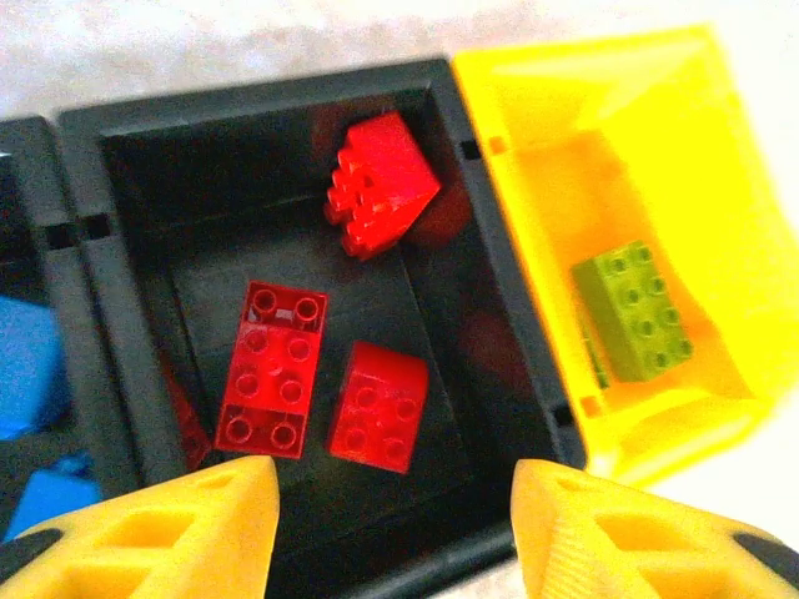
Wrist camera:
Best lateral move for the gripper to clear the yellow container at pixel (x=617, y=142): left.
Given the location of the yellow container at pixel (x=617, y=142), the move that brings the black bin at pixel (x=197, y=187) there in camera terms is 18.5 cm to the right, 3.9 cm up and 6.9 cm forward.
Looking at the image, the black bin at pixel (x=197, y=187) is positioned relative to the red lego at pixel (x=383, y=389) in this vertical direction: up.
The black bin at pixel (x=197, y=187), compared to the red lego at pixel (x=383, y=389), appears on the left side in the image.
